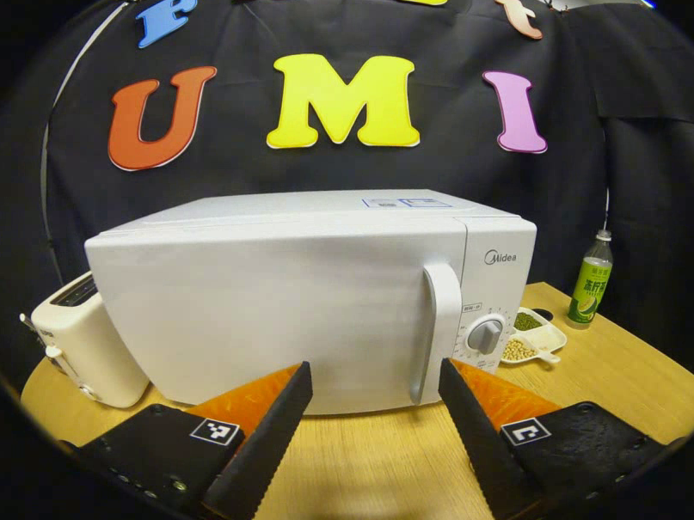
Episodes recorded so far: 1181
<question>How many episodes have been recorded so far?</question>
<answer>1181 episodes</answer>
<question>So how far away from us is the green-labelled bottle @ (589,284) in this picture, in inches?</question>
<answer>12.9 inches</answer>
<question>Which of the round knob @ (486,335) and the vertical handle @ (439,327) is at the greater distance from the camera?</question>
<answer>the round knob</answer>
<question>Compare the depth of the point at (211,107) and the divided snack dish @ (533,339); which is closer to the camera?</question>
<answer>the divided snack dish @ (533,339)</answer>
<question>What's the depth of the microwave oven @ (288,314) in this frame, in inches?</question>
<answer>7.6 inches</answer>
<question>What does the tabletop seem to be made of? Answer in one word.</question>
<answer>wood</answer>
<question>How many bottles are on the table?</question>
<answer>one bottle</answer>
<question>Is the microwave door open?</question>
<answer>No, the microwave door is closed.</answer>
